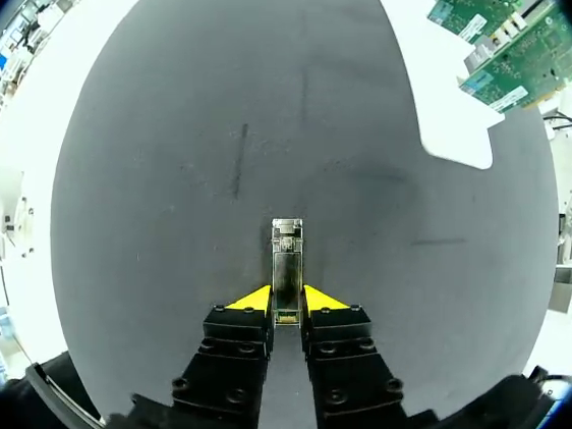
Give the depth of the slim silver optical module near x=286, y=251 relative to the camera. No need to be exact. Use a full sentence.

Relative to the camera, the slim silver optical module near x=286, y=251 sits at a depth of 4 inches.

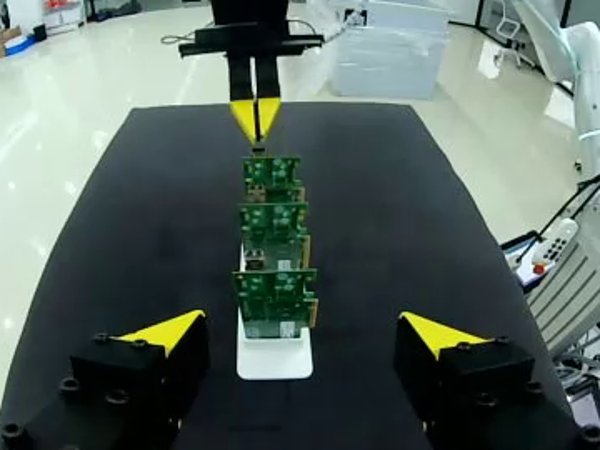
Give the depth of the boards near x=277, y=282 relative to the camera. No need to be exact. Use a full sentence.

Relative to the camera, the boards near x=277, y=282 sits at a depth of 11 inches.

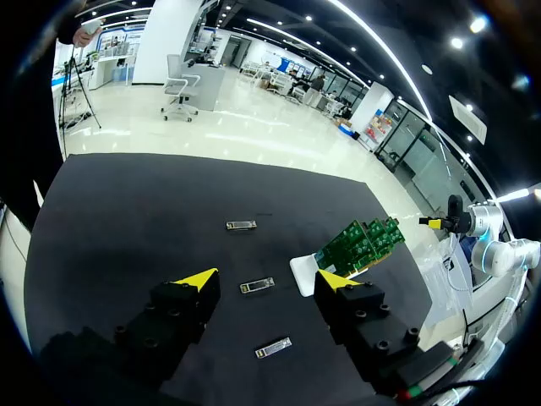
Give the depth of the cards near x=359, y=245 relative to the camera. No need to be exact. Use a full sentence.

Relative to the camera, the cards near x=359, y=245 sits at a depth of 9 inches.

